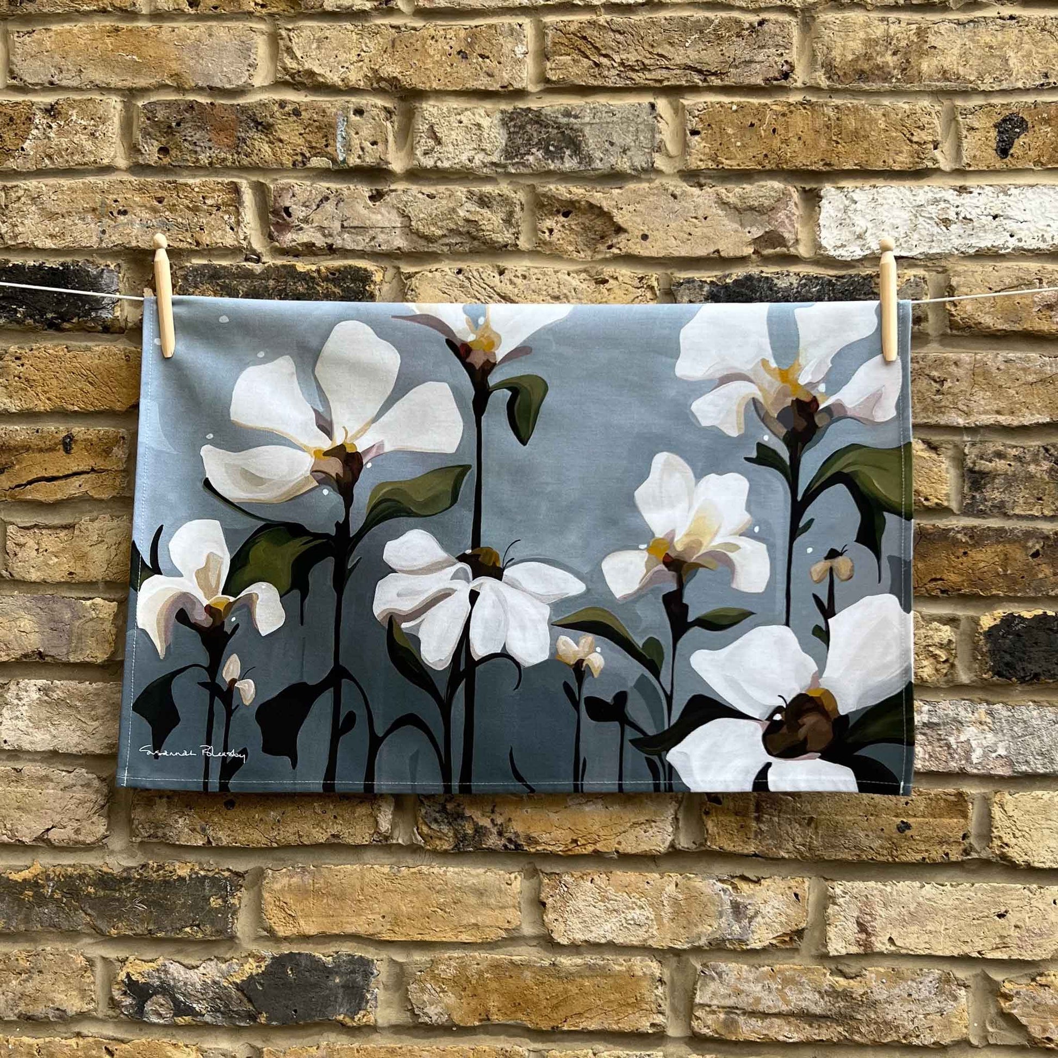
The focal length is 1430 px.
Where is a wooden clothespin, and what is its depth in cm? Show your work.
Pixel: (888, 300)
Opposite edges: (887, 237), (890, 363)
Size in the image = sqrt((890 - 887)^2 + (363 - 237)^2) = 126 px
Actual size: about 10.5 cm
Distance from the camera = focal length * actual size / size in the image = 1430 * 10.5 / 126 = 119.2 cm
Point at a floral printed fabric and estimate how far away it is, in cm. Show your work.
Pixel: (518, 551)
Opposite edges: (137, 551), (906, 545)
Size in the image = sqrt((906 - 137)^2 + (551 - 545)^2) = 769 px
Actual size: about 65.0 cm
Distance from the camera = focal length * actual size / size in the image = 1430 * 65.0 / 769 = 120.9 cm
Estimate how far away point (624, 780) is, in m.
1.205
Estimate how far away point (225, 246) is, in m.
1.260
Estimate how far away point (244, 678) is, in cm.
121.4
